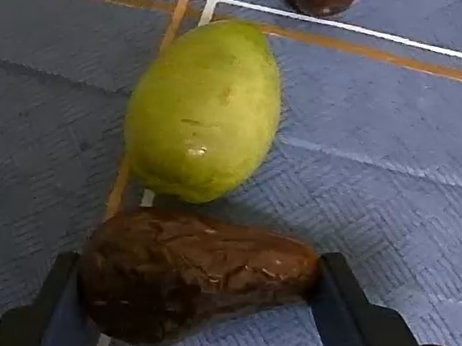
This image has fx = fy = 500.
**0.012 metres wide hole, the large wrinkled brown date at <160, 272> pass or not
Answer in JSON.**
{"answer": false}

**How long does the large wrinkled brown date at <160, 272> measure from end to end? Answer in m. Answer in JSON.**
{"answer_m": 0.05}

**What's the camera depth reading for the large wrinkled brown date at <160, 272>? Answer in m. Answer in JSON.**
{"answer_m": 0.11}

